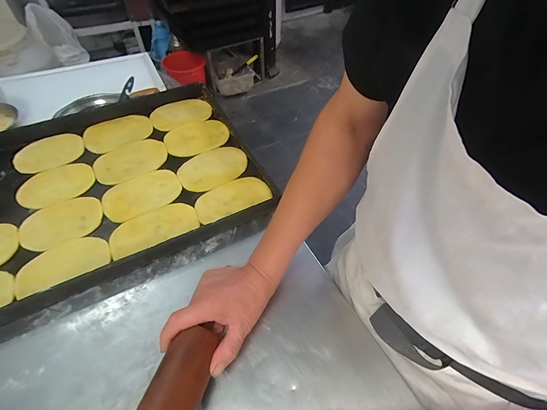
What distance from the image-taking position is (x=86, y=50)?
1781mm

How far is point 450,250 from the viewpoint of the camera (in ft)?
0.680

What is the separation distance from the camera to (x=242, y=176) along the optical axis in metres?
0.607

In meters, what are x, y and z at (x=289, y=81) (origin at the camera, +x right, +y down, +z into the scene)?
(0.128, -0.974, 2.365)

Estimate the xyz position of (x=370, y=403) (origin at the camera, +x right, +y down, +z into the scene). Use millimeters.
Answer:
(120, 246, 372)

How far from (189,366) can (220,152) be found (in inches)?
16.74

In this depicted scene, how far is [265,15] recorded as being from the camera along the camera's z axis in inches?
76.60

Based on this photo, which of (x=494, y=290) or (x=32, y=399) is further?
(x=32, y=399)

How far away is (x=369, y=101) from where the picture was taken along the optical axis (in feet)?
1.092

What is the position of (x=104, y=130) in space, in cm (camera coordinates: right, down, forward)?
(-37.3, -16.4, 66.2)

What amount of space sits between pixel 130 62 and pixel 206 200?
0.847 meters

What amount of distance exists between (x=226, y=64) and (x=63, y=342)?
2139 millimetres

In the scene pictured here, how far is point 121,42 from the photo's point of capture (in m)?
1.929

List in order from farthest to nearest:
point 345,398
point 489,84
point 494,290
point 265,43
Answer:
point 265,43, point 345,398, point 494,290, point 489,84

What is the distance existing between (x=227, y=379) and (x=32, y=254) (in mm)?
370

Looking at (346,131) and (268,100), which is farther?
(268,100)

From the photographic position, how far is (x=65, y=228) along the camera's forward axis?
512 millimetres

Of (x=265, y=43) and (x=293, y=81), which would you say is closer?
(x=265, y=43)

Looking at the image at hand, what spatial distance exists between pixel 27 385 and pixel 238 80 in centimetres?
206.4

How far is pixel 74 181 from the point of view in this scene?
0.576 meters

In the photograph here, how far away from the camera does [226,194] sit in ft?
1.863

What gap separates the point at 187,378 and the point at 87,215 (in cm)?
35.3

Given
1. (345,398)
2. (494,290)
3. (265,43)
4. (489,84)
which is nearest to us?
(489,84)
